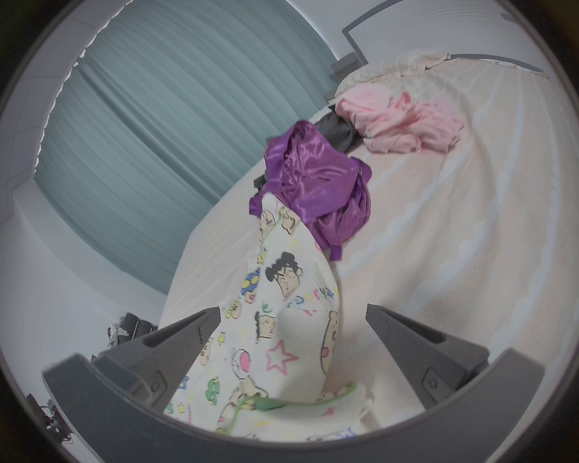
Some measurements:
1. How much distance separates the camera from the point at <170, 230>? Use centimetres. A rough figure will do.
Roughly 136cm.
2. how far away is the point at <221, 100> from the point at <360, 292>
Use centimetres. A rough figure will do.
Roughly 148cm.
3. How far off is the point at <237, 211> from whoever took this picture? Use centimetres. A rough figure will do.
Roughly 56cm.
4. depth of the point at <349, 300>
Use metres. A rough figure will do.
Roughly 0.14m.
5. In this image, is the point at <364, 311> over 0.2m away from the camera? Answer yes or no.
No.
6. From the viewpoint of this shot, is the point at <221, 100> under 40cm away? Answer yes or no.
No.
